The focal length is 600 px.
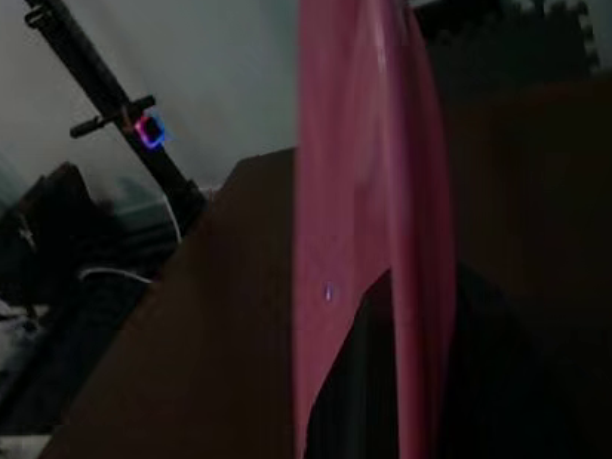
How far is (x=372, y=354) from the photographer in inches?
2.96

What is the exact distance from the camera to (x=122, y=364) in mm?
402

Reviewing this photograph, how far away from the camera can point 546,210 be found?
33.0cm

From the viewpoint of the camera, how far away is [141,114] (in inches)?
53.23

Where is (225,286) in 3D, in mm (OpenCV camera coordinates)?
(-54, 39, 420)

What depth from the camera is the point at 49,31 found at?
1.239 m

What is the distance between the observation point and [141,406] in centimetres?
36.4

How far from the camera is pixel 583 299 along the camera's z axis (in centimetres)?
27.2

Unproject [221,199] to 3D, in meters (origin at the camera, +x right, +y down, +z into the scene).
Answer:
(-0.072, -0.027, 0.524)

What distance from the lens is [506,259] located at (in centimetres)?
31.5

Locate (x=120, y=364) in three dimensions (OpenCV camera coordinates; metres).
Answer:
(-0.119, 0.087, 0.403)

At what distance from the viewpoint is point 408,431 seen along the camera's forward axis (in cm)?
6.6
